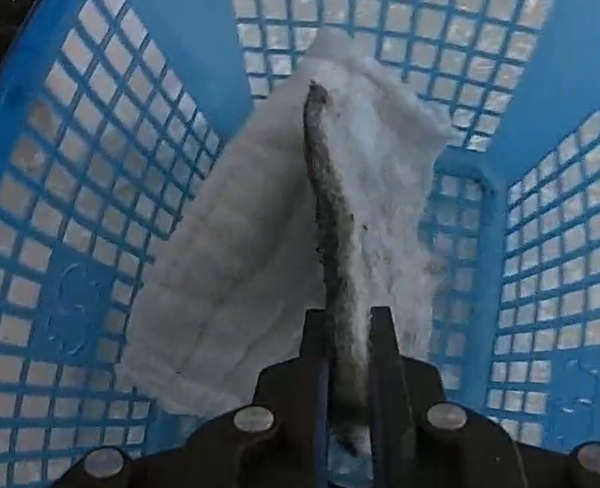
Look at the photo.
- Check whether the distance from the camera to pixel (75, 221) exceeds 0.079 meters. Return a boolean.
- true
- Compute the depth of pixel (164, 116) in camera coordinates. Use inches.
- 6.3 inches
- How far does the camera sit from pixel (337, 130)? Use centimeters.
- 13.5 centimeters
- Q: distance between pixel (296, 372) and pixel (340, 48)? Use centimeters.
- 10.9 centimeters
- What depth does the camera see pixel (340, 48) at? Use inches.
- 6.0 inches
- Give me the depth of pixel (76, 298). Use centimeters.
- 13.6 centimeters
